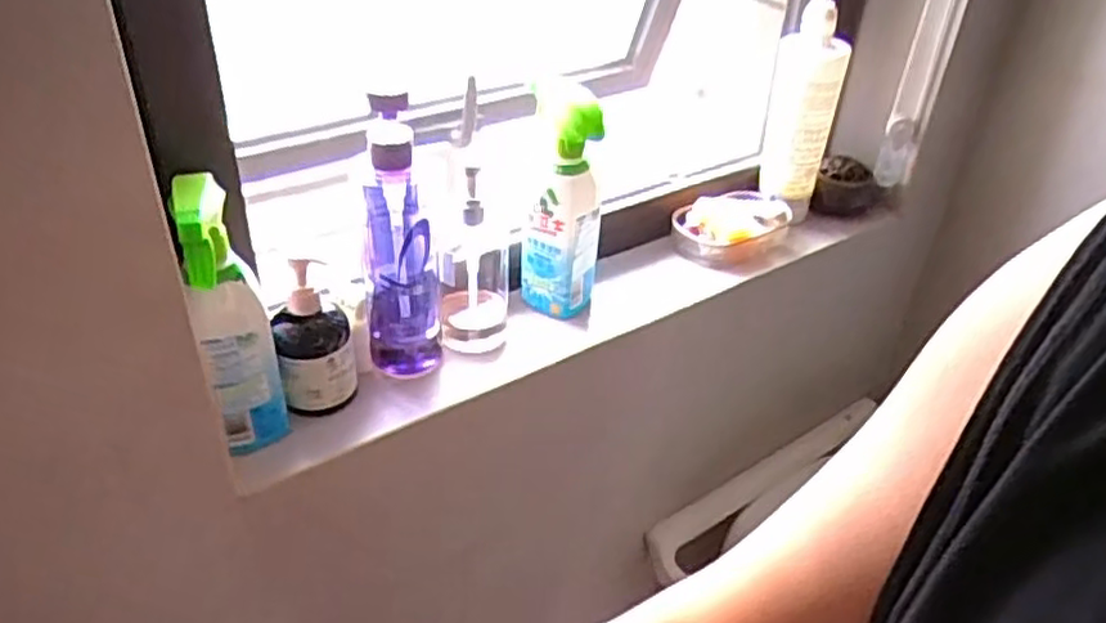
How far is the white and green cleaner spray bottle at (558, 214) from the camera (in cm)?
79.9
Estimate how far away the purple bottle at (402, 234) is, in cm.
72.2
